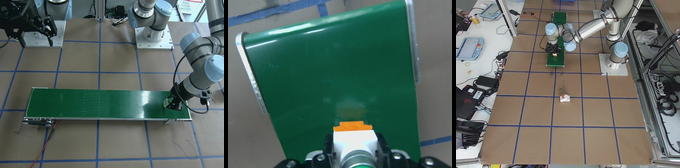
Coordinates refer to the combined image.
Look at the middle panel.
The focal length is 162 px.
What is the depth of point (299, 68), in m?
0.154
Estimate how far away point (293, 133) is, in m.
0.173
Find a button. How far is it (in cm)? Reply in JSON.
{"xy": [354, 140], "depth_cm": 13.2}
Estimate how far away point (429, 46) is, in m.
0.218
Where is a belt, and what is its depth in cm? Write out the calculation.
Pixel: (332, 70)
Endpoints: (257, 98), (418, 79)
Size in the image = √((418 − 257)² + (98 − 79)²) = 162 px
Physical size ≈ 16.0 cm
Depth = focal length × physical size / size in the image = 162 × 16.0 / 162 = 16.0 cm
